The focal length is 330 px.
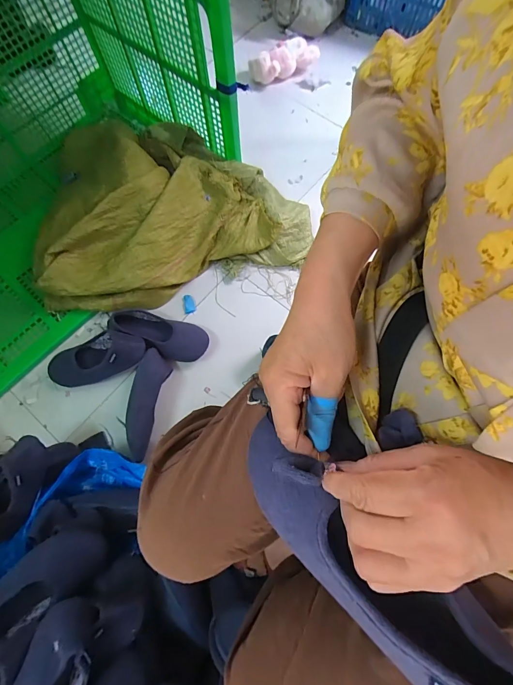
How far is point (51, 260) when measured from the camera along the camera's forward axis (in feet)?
2.53

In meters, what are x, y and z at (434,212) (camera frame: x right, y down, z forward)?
(0.144, -0.105, 0.270)

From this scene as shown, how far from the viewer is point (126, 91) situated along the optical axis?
41.35 inches

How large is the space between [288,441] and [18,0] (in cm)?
118.3

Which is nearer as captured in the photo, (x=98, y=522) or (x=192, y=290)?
(x=98, y=522)

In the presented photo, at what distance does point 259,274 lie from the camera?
917 mm

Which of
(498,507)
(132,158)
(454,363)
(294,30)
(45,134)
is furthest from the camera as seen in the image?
(294,30)

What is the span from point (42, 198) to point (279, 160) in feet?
2.46

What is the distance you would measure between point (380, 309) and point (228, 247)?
656 mm

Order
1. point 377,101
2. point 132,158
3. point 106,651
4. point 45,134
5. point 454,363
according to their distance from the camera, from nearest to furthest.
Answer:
1. point 454,363
2. point 377,101
3. point 106,651
4. point 132,158
5. point 45,134

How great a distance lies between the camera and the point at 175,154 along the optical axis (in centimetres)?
89.7

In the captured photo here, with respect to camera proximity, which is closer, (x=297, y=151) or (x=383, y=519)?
(x=383, y=519)

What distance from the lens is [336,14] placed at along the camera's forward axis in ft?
4.04

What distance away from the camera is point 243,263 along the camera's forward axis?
0.92m

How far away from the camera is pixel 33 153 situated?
99.7cm

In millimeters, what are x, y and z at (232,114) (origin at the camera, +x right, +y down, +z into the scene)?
(-62, -577, 846)

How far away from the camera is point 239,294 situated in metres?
0.90

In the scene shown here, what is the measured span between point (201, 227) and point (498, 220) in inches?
31.72

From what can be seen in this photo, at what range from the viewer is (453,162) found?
17.2cm

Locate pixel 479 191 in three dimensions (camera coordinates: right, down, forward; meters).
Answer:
(0.111, -0.075, 0.166)

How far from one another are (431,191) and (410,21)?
1.33 m

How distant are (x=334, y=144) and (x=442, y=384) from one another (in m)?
1.04

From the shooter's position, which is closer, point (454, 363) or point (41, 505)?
point (454, 363)
